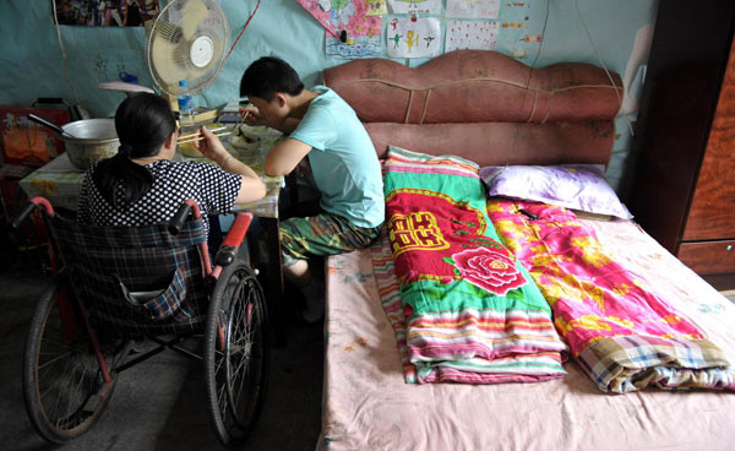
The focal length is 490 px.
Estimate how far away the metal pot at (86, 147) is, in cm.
171.4
